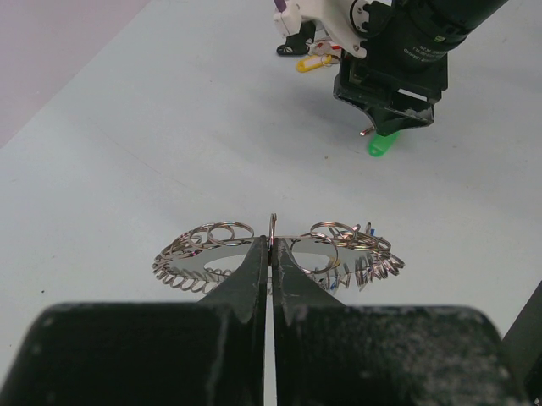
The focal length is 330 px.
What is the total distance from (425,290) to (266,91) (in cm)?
31.9

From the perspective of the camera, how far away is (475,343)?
0.106 ft

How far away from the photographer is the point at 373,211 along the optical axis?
0.365 metres

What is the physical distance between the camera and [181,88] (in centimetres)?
49.5

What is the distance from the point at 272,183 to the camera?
405 mm

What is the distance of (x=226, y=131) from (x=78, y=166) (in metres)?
0.232

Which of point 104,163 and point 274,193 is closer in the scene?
point 274,193

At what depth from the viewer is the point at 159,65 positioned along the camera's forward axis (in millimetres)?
523

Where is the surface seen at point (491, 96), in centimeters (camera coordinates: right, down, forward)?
(25.5, -12.8, 38.4)

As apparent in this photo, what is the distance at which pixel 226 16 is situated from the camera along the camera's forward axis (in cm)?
53.0

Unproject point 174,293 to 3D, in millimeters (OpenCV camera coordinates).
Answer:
(-115, 101, 381)

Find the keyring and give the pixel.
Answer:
(196, 252)

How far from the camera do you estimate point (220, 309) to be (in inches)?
1.48

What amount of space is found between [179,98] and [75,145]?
17.8 cm

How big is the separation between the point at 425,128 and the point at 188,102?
323mm

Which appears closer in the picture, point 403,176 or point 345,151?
point 403,176

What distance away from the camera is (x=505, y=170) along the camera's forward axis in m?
0.351
